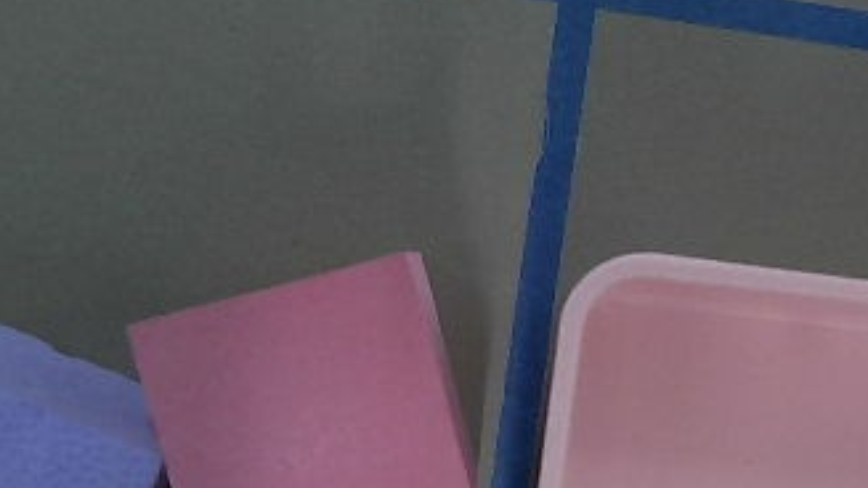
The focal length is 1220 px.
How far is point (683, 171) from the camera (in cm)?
32.1
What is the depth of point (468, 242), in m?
0.317
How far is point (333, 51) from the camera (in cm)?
31.1
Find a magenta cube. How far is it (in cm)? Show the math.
Location: (303, 407)
Edges: (165, 462), (453, 385)
Span in the image = sqrt((453 - 165)**2 + (462 - 385)**2) = 298 px
Actual span ~ 6.2 cm
Depth = focal length * actual span / span in the image = 1220 * 6.2 / 298 = 25.4 cm
